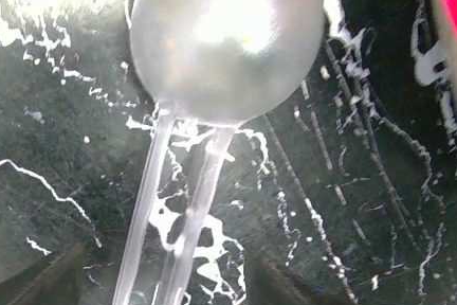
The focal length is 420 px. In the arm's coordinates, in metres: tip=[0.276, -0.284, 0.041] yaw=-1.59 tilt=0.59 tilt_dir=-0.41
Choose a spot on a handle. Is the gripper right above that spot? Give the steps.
Handle: at (154, 297)
Where the gripper would land: (148, 228)
Error right in the image ≈ 0.003 m
Error up in the image ≈ -0.035 m
Image right, in the arm's axes = (cos(yaw), sin(yaw)) = (cos(-1.59), sin(-1.59)) = (-0.019, -1.000)
Image up, in the arm's axes = (-sin(yaw), cos(yaw)) = (1.000, -0.019)
Move = error right * image right + error up * image up = 0.003 * (-0.019, -1.000) + (-0.035) * (1.000, -0.019) = (-0.035, -0.002) m
New position = tip + move = (0.276, -0.284) + (-0.035, -0.002) = (0.241, -0.286) m
Distance to move = sqrt((-0.035)^2 + (-0.002)^2) = 0.035 m
Lined up (within 0.02 m)? 0.035 >= 0.02, so no
